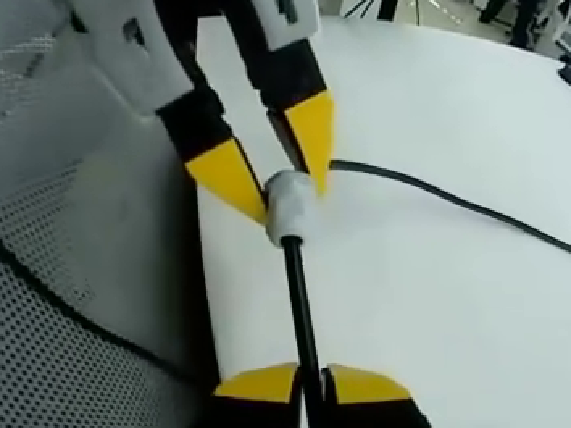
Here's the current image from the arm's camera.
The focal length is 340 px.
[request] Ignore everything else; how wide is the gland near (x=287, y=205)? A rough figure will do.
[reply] 2 cm
